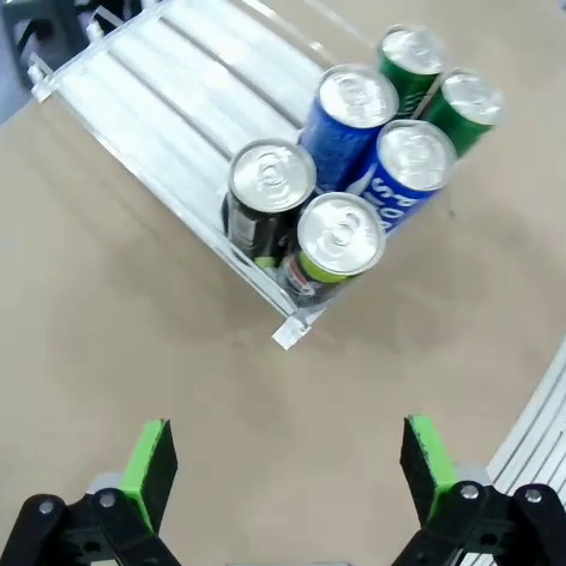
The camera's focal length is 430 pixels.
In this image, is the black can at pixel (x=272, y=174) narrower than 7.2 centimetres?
Yep
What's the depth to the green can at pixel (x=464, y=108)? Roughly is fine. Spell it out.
Twenty-seven centimetres
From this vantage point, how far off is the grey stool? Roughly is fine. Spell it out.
One hundred three centimetres
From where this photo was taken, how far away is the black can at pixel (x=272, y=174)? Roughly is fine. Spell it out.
Twenty-five centimetres
